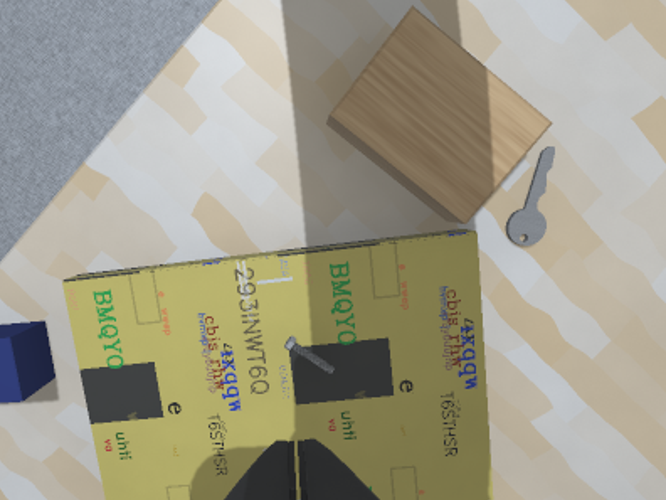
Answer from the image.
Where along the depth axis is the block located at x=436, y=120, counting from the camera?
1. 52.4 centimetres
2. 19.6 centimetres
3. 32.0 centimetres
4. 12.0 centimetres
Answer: 2
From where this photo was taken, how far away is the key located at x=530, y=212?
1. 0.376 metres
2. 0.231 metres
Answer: 2
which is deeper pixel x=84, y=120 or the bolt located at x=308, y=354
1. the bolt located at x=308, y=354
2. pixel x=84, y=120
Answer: 2
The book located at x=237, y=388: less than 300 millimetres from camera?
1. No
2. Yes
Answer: 2
